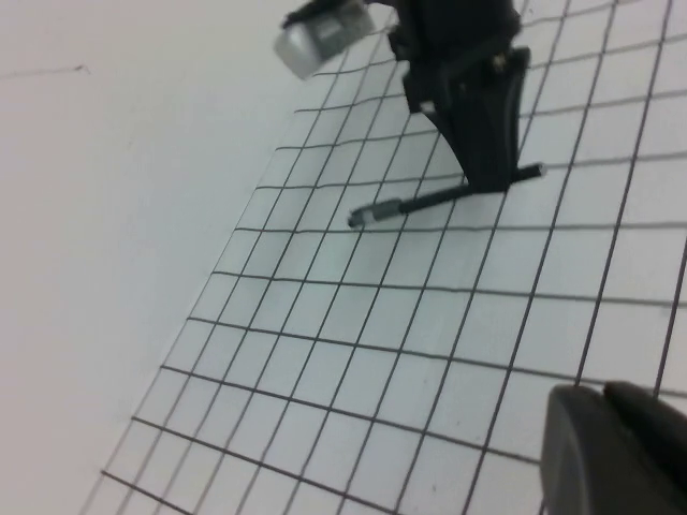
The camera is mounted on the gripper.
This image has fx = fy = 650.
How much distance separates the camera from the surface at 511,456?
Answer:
I'd say 0.384 m.
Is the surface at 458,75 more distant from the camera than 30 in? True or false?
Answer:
False
